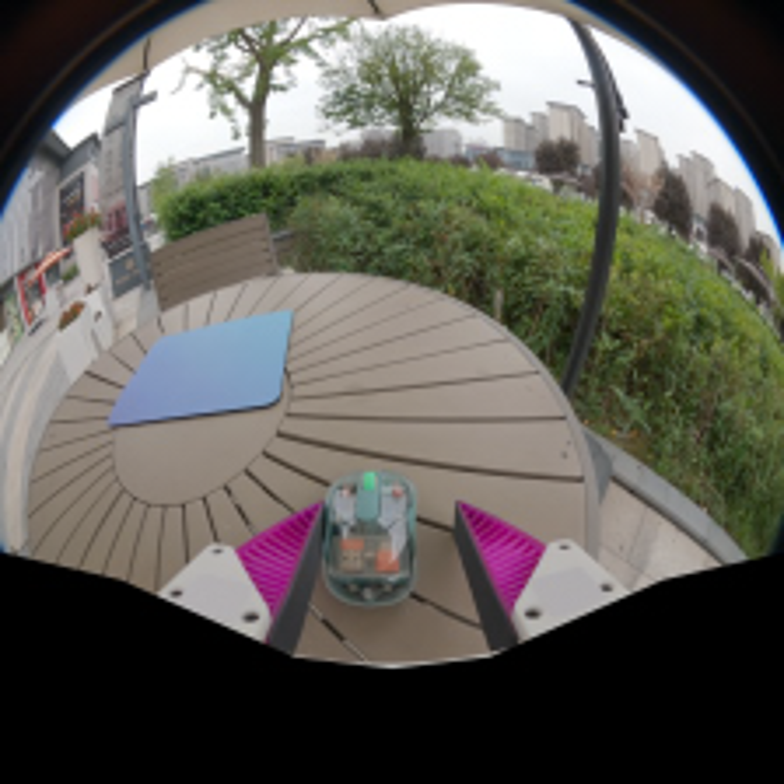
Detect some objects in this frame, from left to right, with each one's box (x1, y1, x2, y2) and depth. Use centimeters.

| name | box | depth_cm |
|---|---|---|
| blue mouse pad | [108, 312, 294, 427] | 33.8 |
| brown wooden chair | [150, 214, 280, 312] | 84.4 |

